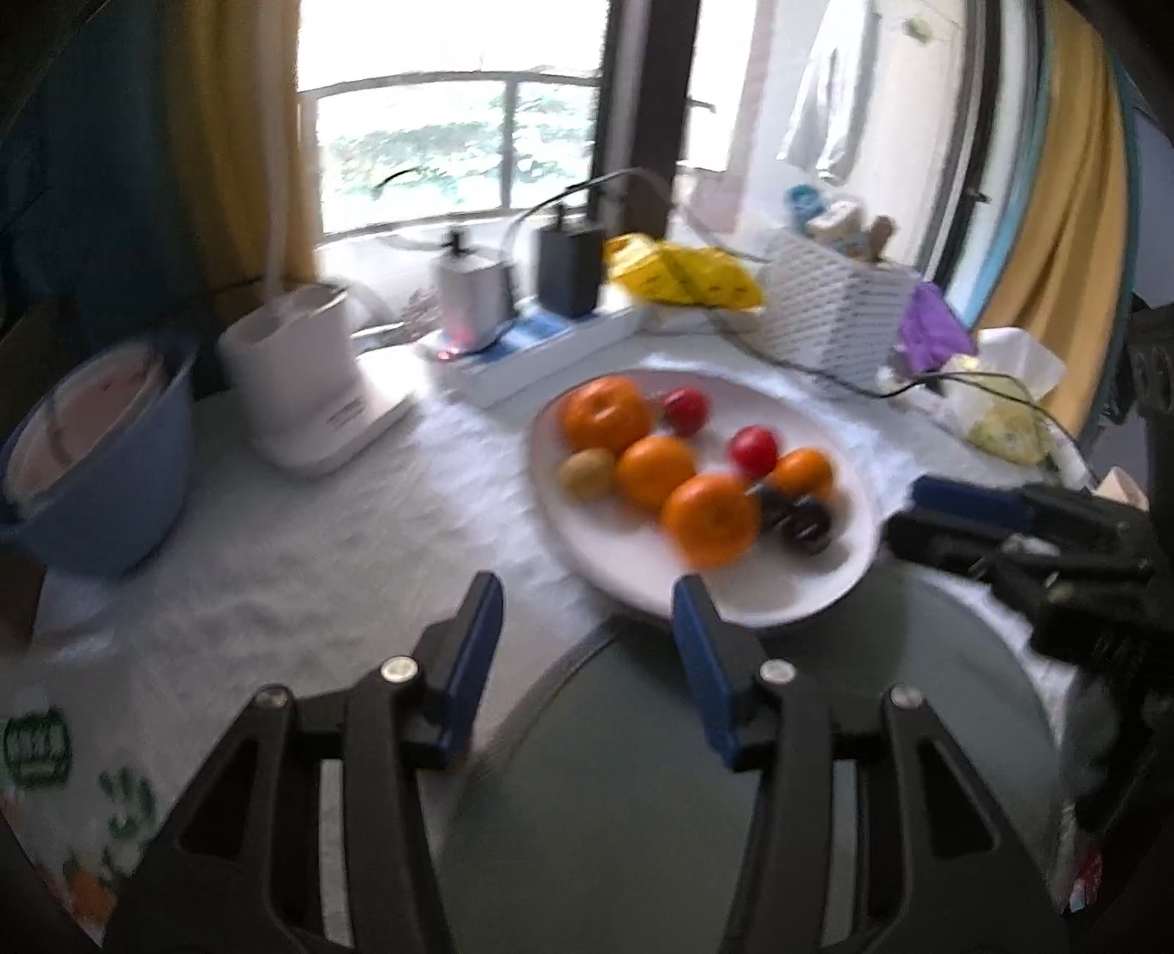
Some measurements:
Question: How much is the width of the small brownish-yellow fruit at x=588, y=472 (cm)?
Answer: Roughly 2.6 cm.

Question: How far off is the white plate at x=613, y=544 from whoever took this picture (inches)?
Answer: Roughly 7.8 in.

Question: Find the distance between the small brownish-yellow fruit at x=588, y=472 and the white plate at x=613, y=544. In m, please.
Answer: Roughly 0.035 m.

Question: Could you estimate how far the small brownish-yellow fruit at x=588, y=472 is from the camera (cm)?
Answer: Roughly 20.5 cm.

